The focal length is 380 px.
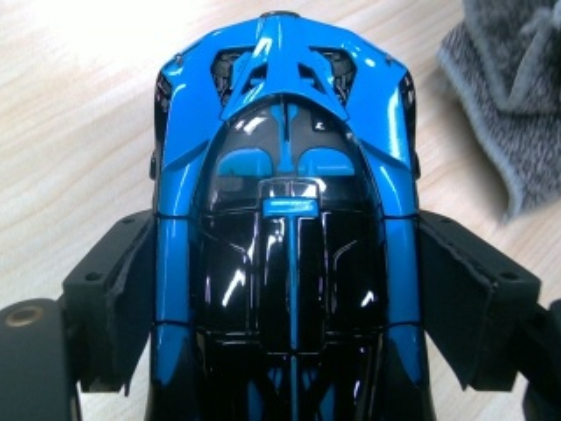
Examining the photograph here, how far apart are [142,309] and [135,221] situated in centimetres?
1.9

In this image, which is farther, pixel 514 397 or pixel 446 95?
pixel 446 95

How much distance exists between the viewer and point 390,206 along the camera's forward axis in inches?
3.37

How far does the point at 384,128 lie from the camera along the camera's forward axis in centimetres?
8.9

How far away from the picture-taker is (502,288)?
2.57 inches

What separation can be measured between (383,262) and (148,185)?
11.7 centimetres

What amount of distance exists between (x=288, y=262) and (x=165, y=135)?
0.040 meters

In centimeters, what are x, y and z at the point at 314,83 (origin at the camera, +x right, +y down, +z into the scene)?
(0.8, -3.1, 9.3)

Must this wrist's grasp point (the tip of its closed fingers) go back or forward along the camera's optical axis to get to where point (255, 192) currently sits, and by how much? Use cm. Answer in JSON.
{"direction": "back", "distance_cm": 3.3}

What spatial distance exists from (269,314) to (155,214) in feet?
0.109

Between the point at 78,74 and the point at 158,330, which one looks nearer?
the point at 158,330

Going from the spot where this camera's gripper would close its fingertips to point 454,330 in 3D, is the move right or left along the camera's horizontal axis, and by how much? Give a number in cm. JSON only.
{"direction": "right", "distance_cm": 3.4}

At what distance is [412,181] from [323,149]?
21mm

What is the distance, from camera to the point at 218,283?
0.079 metres

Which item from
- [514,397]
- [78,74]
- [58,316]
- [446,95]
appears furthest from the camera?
[446,95]

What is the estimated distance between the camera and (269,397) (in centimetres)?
7.6

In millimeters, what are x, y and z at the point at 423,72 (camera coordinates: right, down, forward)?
(77, -75, 214)

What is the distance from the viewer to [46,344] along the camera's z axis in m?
0.053

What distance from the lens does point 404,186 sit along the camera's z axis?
0.285 feet

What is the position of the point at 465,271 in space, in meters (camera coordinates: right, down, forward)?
(0.033, 0.011, 0.072)

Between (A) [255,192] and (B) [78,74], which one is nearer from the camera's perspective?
(A) [255,192]

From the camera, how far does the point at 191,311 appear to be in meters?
0.078

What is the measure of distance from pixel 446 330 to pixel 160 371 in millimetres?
57

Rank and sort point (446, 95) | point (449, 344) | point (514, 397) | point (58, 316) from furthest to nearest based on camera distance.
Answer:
1. point (446, 95)
2. point (514, 397)
3. point (449, 344)
4. point (58, 316)

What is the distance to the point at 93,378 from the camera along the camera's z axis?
6.3 centimetres

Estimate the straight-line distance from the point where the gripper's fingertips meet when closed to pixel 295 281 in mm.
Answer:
37

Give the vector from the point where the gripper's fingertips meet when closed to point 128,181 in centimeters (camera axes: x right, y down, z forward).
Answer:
(-6.7, -2.1, 5.1)
